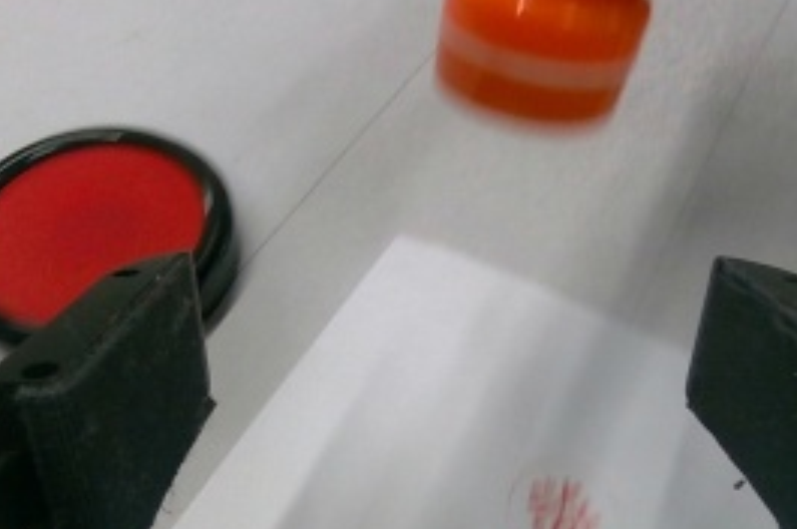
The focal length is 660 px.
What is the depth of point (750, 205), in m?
0.185
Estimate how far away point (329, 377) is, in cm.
15.5
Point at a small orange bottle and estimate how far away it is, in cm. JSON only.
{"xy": [536, 49], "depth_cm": 8.0}
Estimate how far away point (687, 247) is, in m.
0.177
